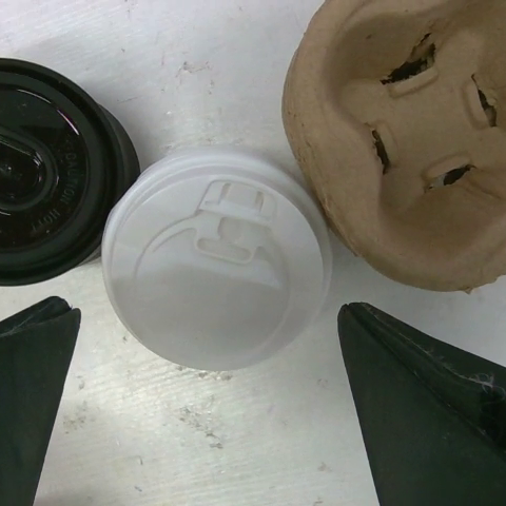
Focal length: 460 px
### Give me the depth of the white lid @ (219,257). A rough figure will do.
about 17 centimeters

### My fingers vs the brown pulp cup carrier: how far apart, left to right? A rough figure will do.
right: 10 centimeters

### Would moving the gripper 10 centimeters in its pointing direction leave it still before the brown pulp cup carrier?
no

